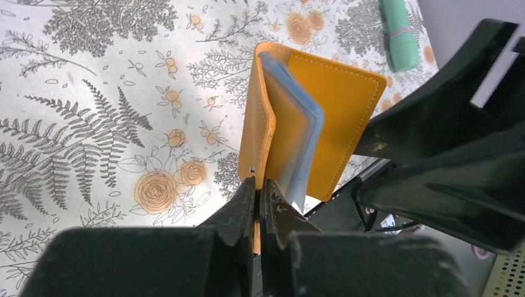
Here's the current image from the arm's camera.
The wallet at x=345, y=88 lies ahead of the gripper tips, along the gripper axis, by 5 centimeters.
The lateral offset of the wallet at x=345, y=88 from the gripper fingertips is 5 centimeters to the right.
